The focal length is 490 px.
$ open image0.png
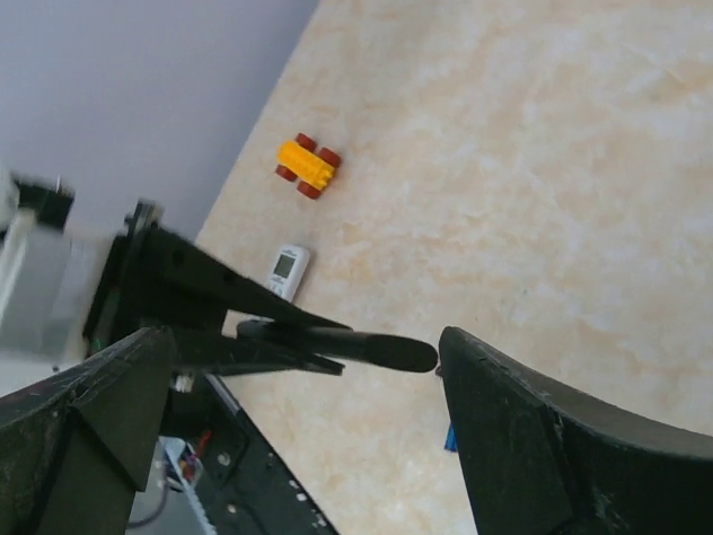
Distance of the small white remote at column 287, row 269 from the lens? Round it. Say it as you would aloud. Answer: fifty-seven centimetres
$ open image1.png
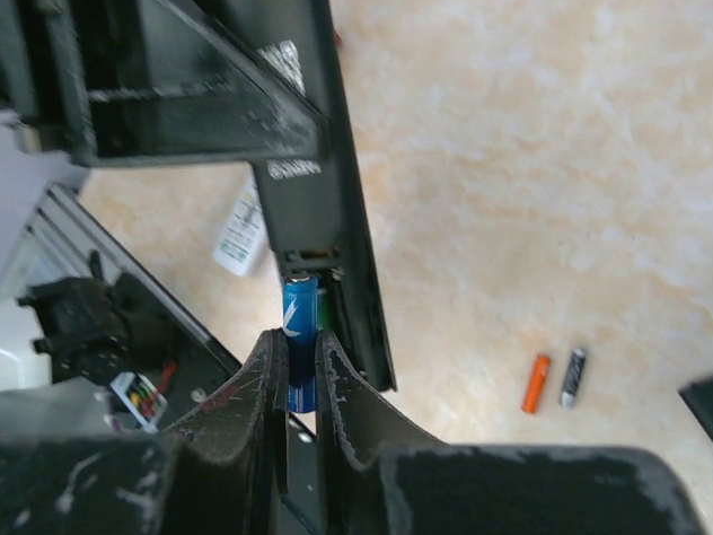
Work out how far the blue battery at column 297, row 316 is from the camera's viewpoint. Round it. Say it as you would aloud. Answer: fourteen centimetres
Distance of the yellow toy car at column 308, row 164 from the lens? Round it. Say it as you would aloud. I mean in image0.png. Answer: fifty-nine centimetres
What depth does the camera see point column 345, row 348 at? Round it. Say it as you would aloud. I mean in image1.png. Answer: nineteen centimetres
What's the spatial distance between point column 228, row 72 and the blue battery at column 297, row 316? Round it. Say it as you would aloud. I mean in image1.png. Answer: eight centimetres
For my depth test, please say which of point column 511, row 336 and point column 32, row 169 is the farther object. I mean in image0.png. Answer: point column 32, row 169
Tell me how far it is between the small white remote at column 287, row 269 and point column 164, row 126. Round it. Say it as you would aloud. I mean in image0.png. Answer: thirty-six centimetres
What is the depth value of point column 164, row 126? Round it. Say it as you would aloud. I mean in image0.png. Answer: seventy-four centimetres
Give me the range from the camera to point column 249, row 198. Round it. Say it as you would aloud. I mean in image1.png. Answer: forty-seven centimetres
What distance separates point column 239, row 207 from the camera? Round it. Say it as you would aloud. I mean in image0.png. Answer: seventy-two centimetres
